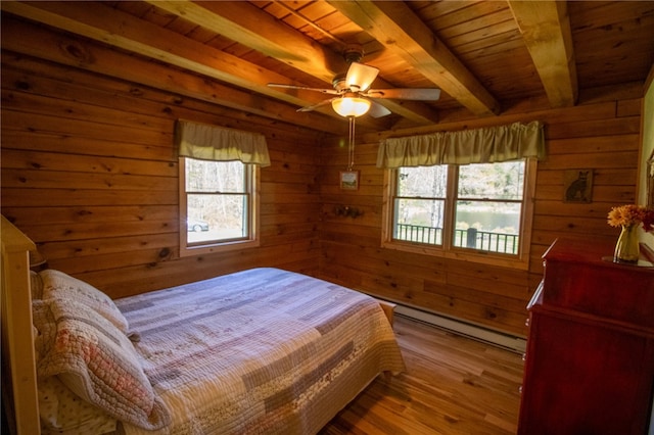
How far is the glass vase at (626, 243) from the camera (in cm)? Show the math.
Opposite edges: (627, 225), (627, 263)
Real size ≈ 16.6 cm
Size in the image = 263 − 225 = 38 px
Focal length ≈ 300 px
Depth = focal length × real size / size in the image = 300 × 16.6 / 38 = 131.1 cm
